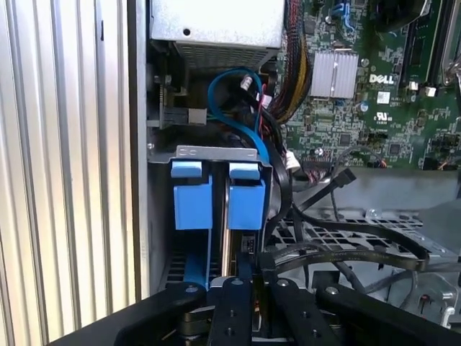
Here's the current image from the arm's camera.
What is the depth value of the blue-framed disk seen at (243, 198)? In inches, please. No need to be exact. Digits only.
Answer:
6
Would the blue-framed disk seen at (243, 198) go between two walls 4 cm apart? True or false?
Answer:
True.
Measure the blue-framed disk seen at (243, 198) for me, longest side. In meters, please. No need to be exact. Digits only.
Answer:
0.04
